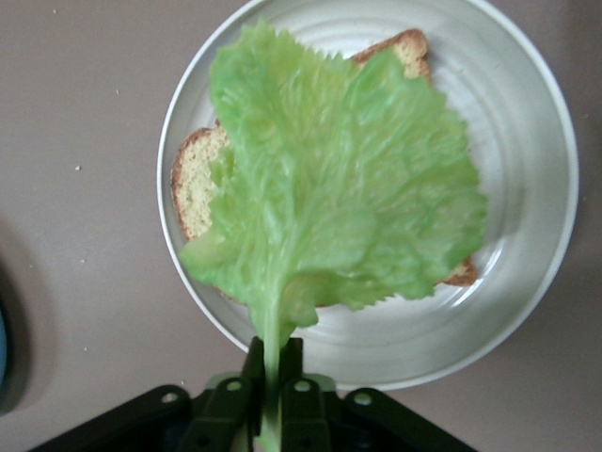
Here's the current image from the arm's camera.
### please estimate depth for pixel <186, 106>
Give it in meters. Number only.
0.193

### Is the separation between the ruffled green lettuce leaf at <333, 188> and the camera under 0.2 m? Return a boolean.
True

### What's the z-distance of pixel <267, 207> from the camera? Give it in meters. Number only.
0.119

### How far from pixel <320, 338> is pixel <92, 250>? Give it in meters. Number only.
0.176

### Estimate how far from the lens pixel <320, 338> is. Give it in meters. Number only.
0.208

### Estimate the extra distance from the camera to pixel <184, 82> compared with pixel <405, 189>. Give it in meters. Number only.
0.066

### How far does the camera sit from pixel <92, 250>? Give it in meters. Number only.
0.260

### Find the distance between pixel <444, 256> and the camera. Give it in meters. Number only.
0.124

